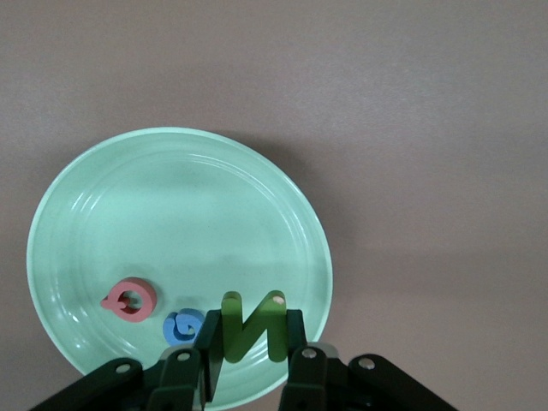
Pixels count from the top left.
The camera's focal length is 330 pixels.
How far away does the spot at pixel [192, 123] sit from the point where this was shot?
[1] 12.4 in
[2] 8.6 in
[2] 8.6 in
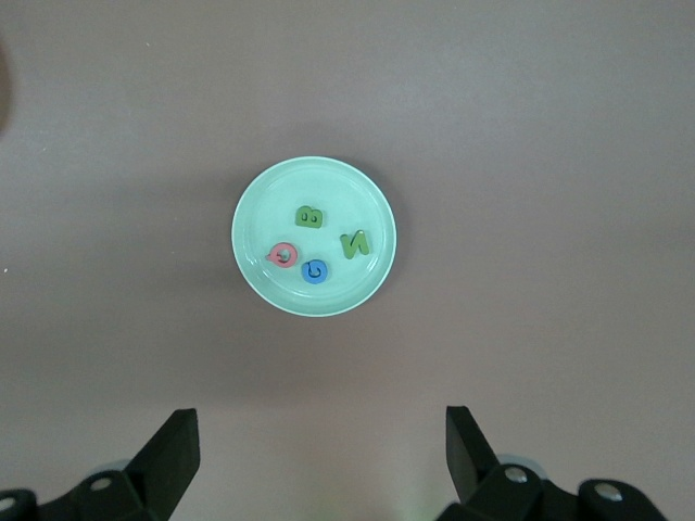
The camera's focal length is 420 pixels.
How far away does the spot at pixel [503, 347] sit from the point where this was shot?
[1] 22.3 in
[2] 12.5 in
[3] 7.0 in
[1] 22.3 in
